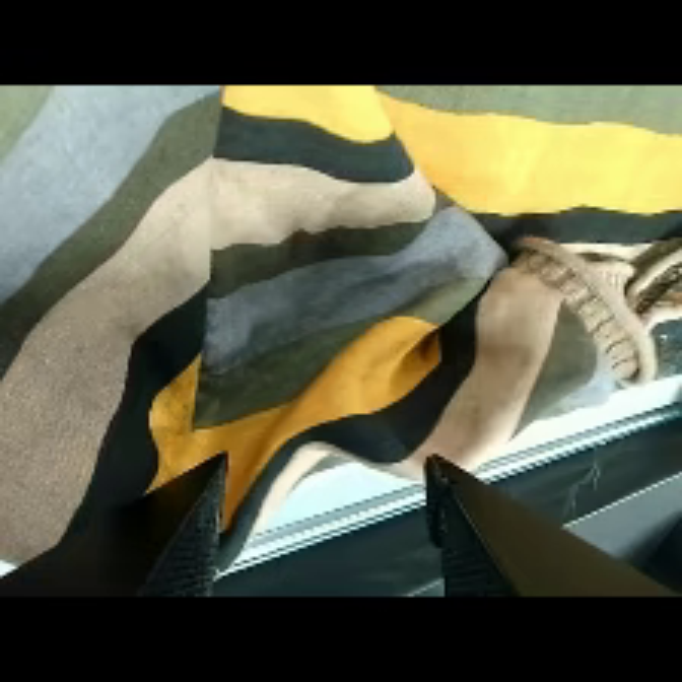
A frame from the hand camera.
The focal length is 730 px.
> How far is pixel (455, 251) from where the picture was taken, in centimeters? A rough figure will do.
That's 22 centimeters.
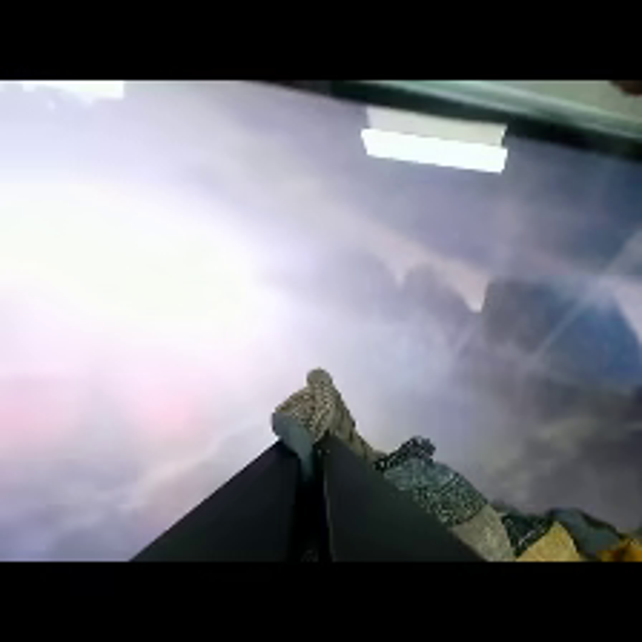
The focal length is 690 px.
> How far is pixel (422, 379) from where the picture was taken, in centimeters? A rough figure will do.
That's 77 centimeters.
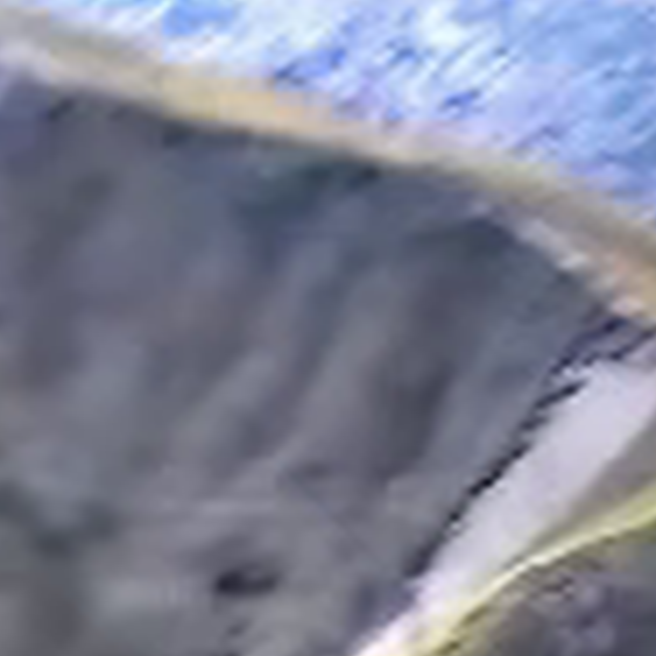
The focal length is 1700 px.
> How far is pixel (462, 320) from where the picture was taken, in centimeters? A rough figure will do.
That's 51 centimeters.
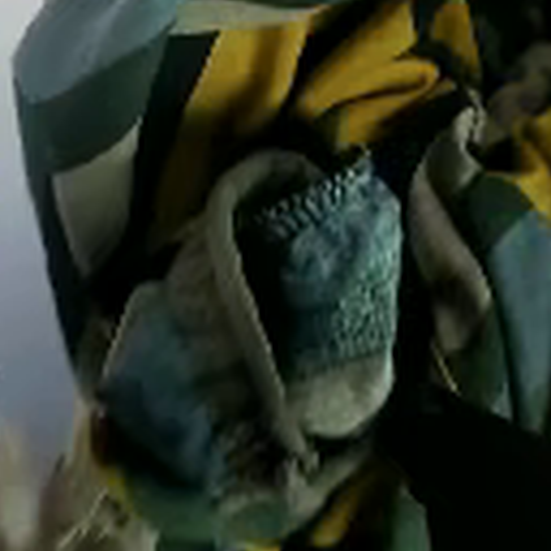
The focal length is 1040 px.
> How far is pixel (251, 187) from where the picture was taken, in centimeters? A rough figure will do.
That's 18 centimeters.
